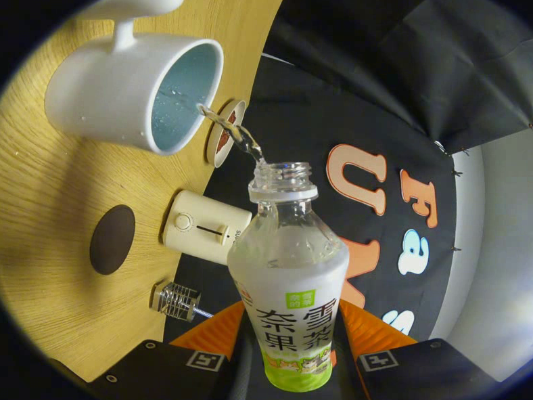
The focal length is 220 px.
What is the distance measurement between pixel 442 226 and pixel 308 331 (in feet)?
4.448

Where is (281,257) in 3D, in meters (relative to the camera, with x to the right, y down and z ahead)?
(0.006, 0.026, 0.084)

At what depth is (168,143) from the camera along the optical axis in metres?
0.096

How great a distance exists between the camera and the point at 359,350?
7.0 centimetres

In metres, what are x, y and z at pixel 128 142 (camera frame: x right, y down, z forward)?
(-0.051, -0.024, 0.067)

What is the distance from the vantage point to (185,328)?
0.553 meters

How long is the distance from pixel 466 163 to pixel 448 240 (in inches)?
38.67

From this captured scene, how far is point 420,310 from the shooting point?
0.781m

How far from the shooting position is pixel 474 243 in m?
1.167

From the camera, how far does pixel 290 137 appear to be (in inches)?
32.36

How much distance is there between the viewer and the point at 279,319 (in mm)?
89

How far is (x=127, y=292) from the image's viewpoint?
0.875ft

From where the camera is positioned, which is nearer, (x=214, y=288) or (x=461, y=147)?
(x=214, y=288)

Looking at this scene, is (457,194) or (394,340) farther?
(457,194)

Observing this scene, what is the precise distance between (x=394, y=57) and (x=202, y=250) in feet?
3.714

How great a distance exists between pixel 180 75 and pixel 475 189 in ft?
7.295

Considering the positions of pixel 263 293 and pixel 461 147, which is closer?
pixel 263 293
